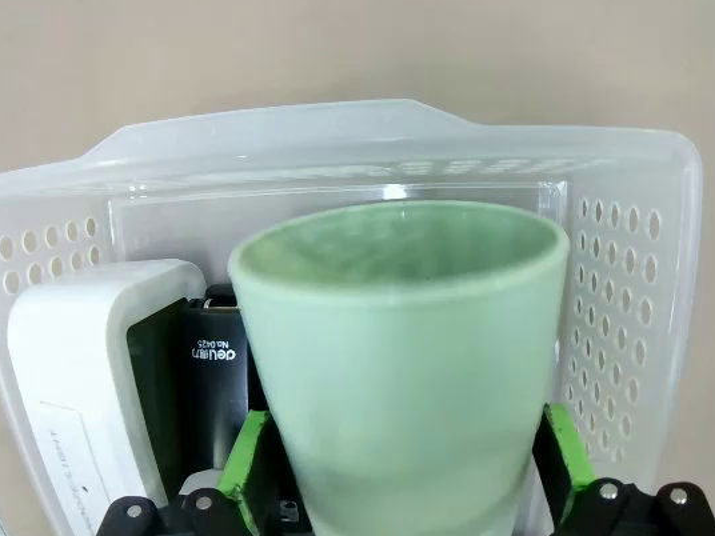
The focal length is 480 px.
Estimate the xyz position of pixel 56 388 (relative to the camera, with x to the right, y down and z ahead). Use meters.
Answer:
(-0.100, 0.040, 0.134)

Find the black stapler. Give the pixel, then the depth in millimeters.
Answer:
[211,368], 156 millimeters

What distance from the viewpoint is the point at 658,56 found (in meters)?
0.153

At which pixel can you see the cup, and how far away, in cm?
(402, 368), 8.9 cm

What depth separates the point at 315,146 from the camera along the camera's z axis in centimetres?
10.5

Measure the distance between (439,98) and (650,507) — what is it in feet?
0.493

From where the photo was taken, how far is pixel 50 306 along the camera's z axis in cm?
13.3

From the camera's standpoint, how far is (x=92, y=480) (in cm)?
13.9

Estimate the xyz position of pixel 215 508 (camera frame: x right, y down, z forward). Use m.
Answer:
(-0.033, 0.055, 0.098)

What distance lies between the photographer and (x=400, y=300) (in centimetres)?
8.4

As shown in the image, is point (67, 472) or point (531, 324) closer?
point (531, 324)

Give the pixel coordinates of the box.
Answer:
[75, 396]

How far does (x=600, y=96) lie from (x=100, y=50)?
214mm

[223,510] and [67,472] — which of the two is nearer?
[223,510]

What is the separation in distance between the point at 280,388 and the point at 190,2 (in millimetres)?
164

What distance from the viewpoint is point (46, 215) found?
155 millimetres

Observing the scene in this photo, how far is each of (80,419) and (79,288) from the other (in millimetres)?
43

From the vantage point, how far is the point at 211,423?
0.156m

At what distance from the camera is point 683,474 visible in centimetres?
18.7

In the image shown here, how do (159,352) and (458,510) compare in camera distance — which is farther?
(159,352)
